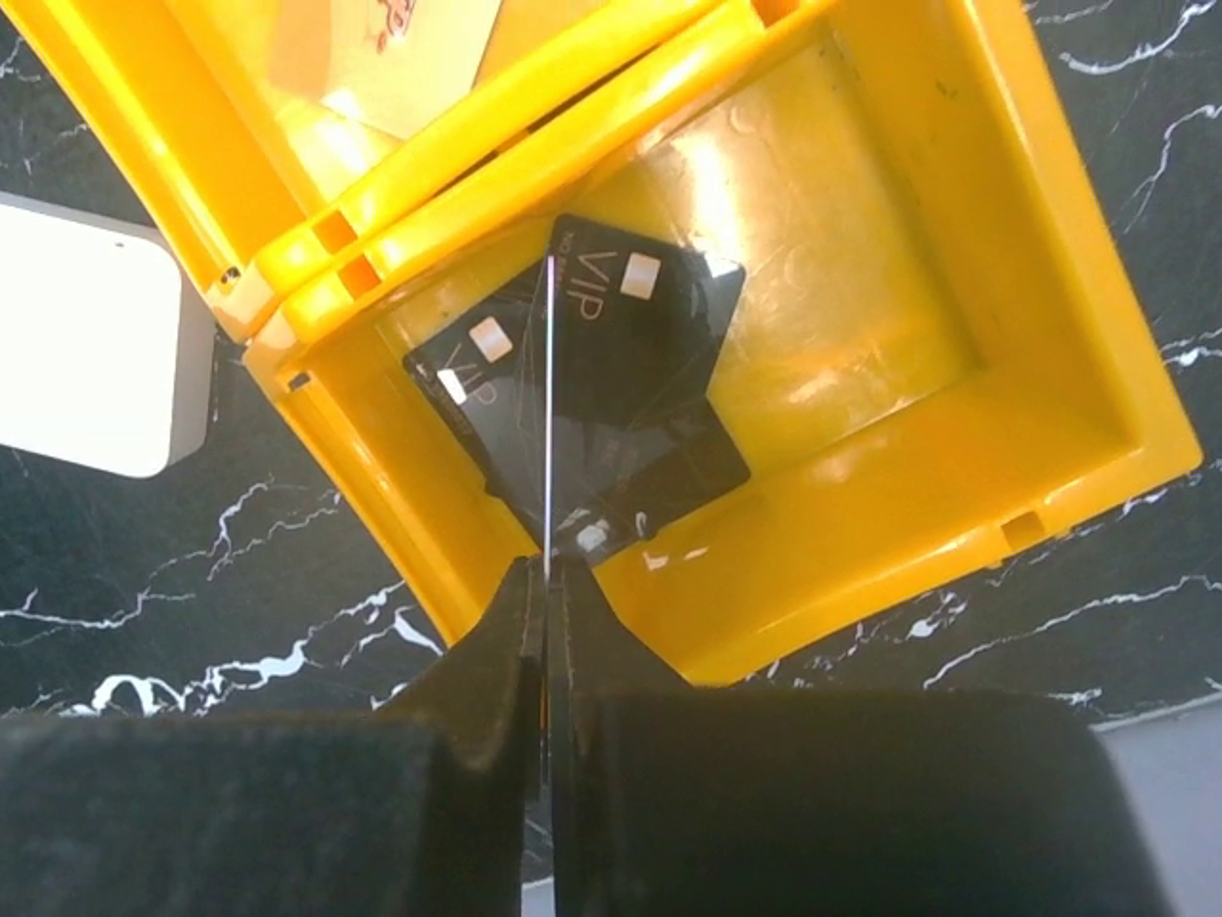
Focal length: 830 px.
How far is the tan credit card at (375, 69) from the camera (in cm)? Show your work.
Real size ≈ 5.7 cm
Endpoints: (268, 69), (476, 69)
Size in the image = 476 − 268 = 208 px
Distance from the camera = focal length × real size / size in the image = 830 × 5.7 / 208 = 22.7 cm
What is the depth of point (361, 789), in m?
0.032
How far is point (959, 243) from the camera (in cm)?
19.9
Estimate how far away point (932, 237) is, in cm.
21.7
